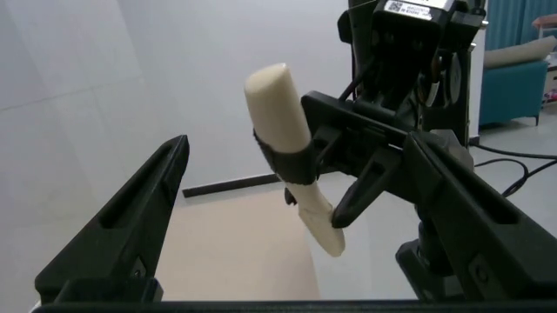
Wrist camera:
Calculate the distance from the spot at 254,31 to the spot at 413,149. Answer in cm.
I get 163.3 cm.
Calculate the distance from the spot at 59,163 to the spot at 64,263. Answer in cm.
I get 92.5 cm.
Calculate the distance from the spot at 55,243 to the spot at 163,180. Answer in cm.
I get 84.7 cm.
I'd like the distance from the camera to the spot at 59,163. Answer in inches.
Around 31.2 in.
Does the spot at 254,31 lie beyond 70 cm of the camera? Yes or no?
Yes.
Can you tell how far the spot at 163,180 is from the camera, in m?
The camera is 0.099 m from the spot at 163,180.
